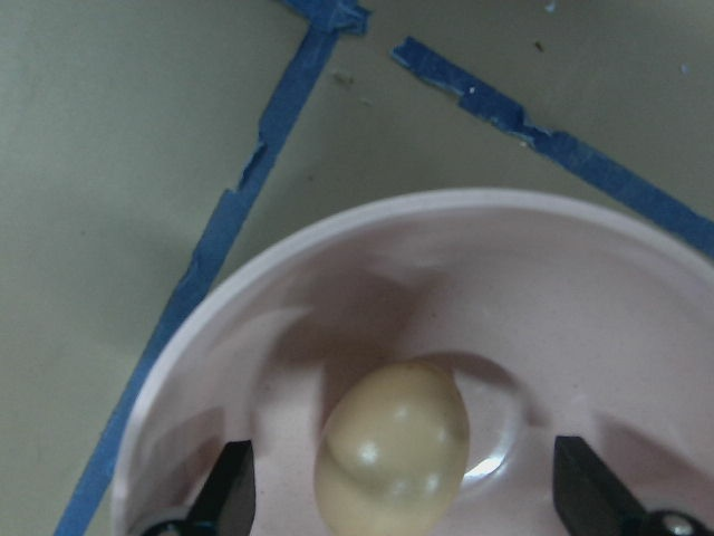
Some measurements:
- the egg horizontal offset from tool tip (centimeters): 0.3 to the left
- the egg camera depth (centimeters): 14.1
